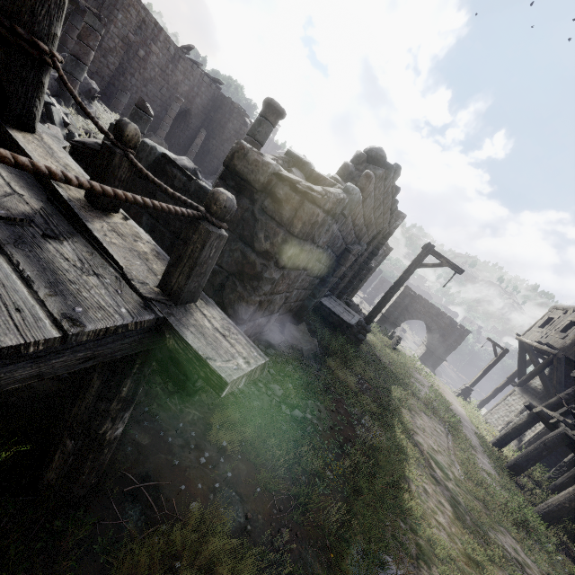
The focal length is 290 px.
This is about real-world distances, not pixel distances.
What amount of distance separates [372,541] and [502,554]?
3.68m

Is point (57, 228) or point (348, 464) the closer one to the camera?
point (57, 228)

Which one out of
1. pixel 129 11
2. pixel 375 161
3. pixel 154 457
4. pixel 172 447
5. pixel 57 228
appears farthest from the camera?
pixel 129 11

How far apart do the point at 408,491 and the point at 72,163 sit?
6.23 m

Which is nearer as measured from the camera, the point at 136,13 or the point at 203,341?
the point at 203,341

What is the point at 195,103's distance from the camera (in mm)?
24500

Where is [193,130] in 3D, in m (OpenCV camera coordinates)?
(-8.51, -14.20, 26.05)

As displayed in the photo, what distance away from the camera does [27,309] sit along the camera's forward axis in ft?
4.13

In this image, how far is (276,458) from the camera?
12.5 ft

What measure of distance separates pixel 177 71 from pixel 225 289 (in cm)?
2535

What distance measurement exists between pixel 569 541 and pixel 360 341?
7670 mm

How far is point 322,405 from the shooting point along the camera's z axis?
19.8ft

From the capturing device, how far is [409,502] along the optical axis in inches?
181

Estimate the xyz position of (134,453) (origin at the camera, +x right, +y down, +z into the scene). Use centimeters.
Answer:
(-153, 166, 288)

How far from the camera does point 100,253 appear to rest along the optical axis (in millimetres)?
1951

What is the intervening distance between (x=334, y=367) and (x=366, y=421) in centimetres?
168

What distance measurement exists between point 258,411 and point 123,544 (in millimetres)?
2586

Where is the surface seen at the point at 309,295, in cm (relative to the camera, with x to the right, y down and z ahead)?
(68, 24, 893)

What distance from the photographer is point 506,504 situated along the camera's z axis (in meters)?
7.13

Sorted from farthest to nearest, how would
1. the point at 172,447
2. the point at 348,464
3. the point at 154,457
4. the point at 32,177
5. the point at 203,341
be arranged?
the point at 348,464
the point at 172,447
the point at 154,457
the point at 32,177
the point at 203,341

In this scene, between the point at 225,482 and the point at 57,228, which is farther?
the point at 225,482

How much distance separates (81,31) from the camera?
28.4 ft

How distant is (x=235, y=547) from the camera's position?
8.81 feet
